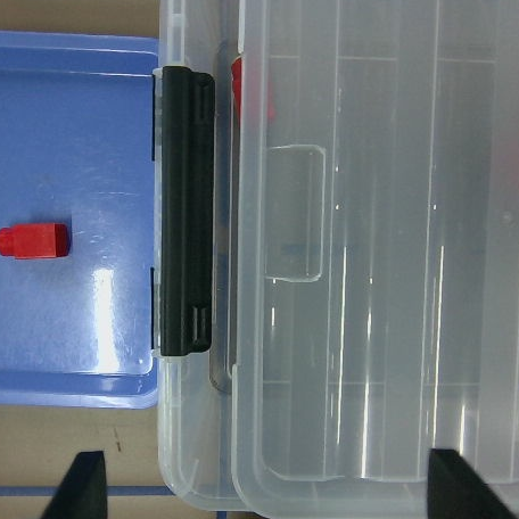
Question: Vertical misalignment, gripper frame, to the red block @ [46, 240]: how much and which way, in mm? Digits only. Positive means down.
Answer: -47

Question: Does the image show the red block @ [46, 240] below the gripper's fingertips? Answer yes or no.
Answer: no

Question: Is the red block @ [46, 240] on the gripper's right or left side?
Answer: left

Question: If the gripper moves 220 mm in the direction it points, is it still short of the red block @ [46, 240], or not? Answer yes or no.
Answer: yes

